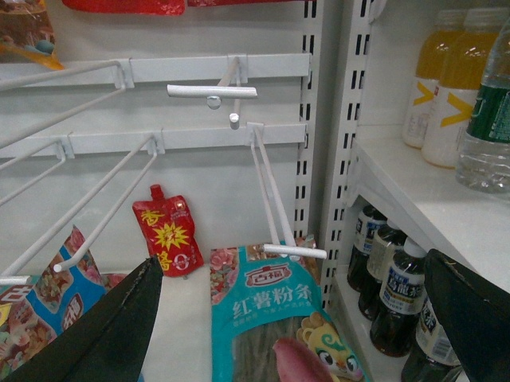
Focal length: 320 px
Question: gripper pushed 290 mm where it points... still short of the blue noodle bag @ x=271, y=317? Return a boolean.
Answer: false

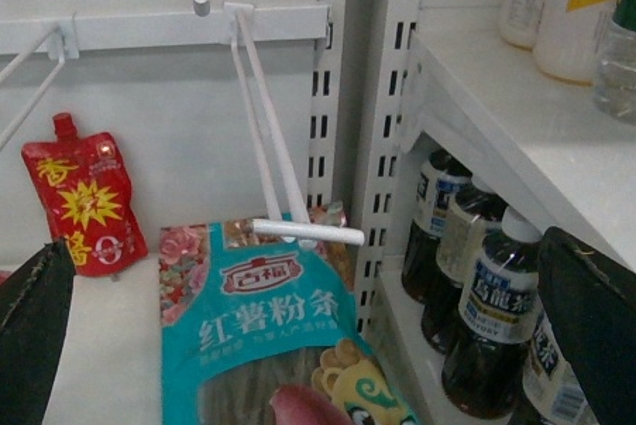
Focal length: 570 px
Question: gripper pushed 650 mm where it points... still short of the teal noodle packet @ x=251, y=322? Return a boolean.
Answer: false

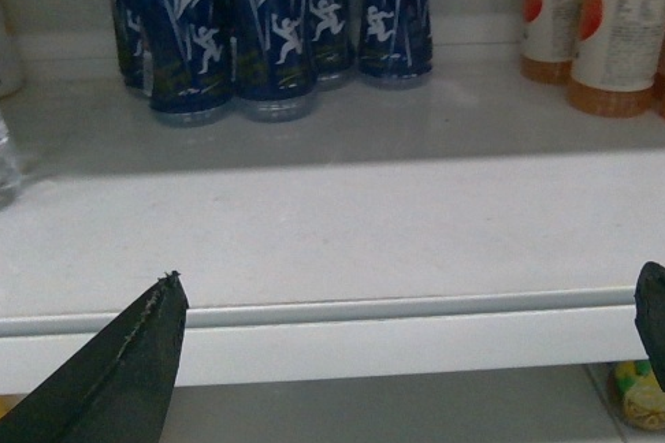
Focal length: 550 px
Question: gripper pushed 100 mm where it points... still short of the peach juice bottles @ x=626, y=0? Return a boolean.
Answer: true

